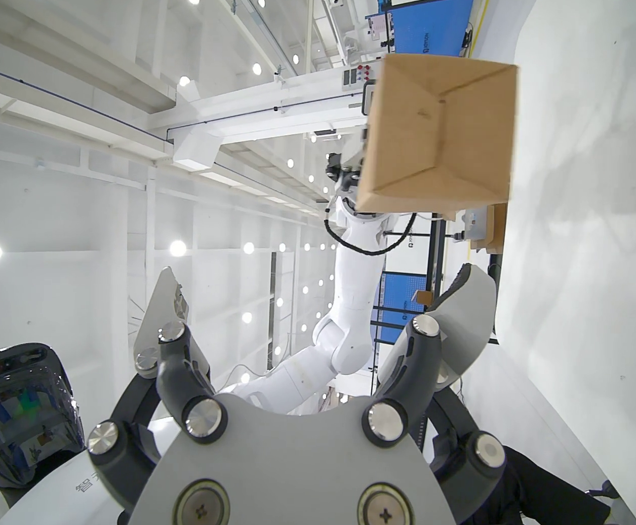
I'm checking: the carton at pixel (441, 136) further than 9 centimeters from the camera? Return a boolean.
True
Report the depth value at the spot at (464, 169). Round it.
15 centimeters
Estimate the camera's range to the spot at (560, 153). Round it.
30 centimeters
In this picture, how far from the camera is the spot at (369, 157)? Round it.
15 centimeters
